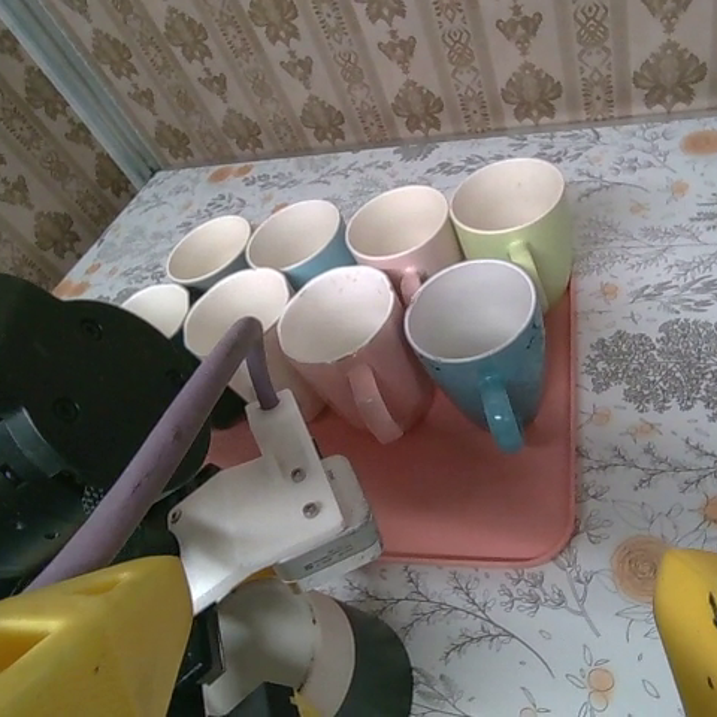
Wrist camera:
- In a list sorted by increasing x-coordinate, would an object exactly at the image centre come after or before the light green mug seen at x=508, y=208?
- Before
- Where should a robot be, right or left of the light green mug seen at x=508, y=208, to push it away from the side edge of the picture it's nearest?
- Right
